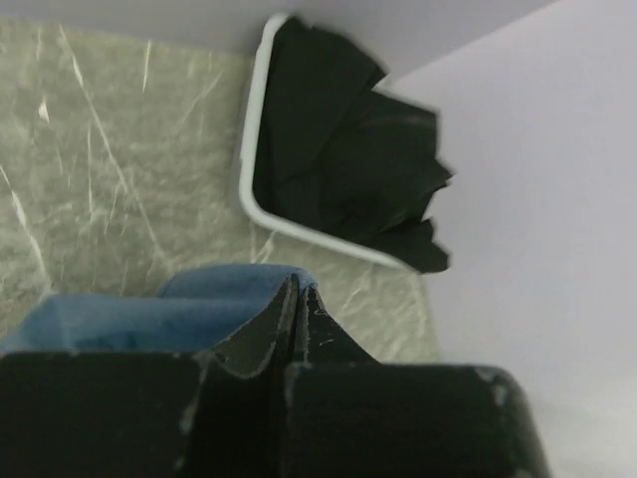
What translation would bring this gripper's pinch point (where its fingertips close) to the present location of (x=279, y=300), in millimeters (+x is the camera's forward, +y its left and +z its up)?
(-30, 6, 0)

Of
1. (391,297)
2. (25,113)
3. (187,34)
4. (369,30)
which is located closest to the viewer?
(25,113)

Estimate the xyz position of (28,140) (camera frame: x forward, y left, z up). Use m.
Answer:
(0.368, 0.276, 0.096)

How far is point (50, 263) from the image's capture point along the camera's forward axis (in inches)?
14.58

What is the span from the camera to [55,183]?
1.245 ft

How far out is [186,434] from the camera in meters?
0.03

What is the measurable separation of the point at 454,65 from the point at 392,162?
1.253 ft

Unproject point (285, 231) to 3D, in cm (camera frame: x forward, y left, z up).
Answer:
(43.9, 3.6, 1.1)

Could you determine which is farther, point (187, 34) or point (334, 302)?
point (334, 302)

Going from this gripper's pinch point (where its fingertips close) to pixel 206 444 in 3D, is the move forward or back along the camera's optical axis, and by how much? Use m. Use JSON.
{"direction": "back", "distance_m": 0.110}

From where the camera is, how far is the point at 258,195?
421 millimetres

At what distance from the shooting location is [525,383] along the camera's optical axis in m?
0.72

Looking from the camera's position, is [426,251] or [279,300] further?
[426,251]

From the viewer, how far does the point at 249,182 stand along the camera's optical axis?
1.346ft

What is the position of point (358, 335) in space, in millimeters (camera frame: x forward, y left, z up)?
(655, -70, -157)

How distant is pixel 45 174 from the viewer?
0.38m

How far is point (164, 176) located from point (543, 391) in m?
0.73

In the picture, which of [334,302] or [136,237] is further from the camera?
[334,302]

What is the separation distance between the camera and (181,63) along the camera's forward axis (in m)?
0.48

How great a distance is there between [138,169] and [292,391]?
459mm

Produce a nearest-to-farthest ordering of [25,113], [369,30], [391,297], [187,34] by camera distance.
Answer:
[25,113], [187,34], [369,30], [391,297]

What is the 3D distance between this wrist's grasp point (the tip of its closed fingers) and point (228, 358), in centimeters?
7.5

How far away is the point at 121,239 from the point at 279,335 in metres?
0.38

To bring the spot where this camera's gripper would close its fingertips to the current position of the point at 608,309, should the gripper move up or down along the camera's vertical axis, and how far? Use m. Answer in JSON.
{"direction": "down", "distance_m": 0.089}

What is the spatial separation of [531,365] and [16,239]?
791mm

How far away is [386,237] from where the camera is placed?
57.2cm

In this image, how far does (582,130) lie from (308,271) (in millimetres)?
475
